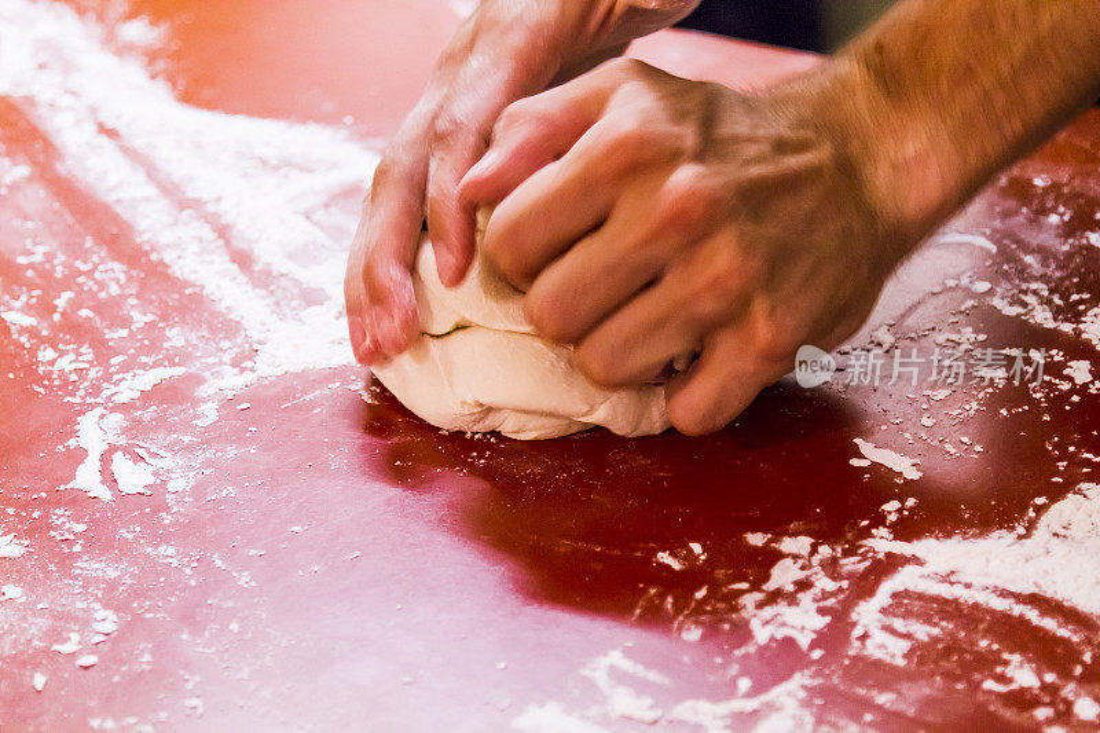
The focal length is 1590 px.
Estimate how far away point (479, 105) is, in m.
0.625
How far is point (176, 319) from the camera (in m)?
0.670
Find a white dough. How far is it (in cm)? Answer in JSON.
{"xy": [502, 366], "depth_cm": 58.5}
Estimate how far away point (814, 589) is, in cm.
52.6
